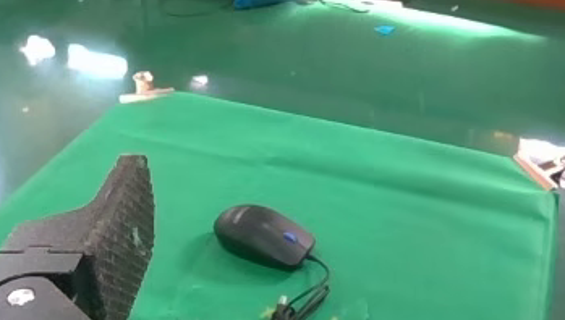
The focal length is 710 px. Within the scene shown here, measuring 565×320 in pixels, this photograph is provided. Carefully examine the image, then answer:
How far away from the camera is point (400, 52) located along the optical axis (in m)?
2.93

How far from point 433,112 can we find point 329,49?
2.052 feet

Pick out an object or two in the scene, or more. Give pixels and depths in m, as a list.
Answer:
- mouse (264, 235): 0.724 m

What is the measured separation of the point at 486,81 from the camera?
2.71 metres

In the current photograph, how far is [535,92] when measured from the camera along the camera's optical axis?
264.8 cm

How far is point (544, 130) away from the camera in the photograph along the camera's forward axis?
2.43m

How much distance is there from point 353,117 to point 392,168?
1.66 metres

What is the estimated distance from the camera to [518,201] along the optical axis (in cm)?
82.1

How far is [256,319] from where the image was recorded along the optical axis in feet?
2.21

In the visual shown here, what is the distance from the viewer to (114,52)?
3029 millimetres

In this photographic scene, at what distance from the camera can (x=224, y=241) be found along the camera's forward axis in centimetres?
74.6

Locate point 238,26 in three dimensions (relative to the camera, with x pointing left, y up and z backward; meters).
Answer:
(0.191, 0.610, -3.220)

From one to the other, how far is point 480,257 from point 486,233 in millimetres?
43

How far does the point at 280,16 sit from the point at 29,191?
8.345 ft

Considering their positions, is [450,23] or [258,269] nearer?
[258,269]

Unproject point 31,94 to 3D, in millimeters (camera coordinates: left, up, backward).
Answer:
(945, 251, -2745)

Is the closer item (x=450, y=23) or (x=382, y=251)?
(x=382, y=251)

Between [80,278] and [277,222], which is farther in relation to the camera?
[277,222]
